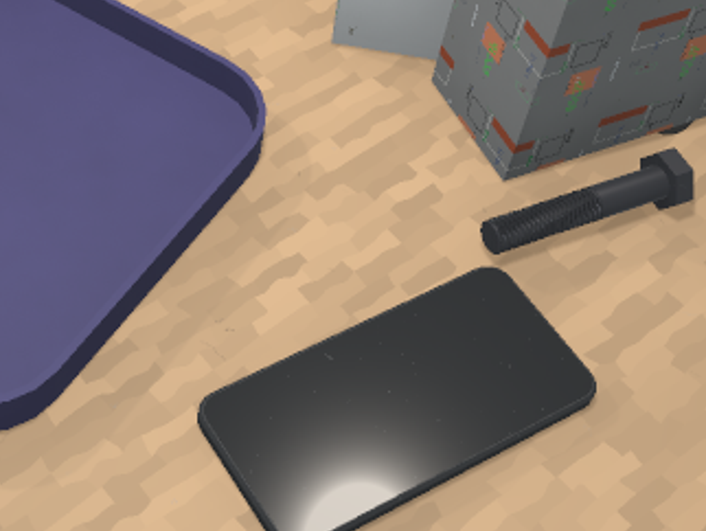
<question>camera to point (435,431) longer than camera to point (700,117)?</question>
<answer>no</answer>
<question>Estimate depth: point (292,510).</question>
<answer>58.5cm</answer>
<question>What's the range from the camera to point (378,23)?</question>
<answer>73.0cm</answer>
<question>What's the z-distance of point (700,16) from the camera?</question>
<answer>67.4cm</answer>
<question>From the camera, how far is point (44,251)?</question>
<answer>64.2cm</answer>
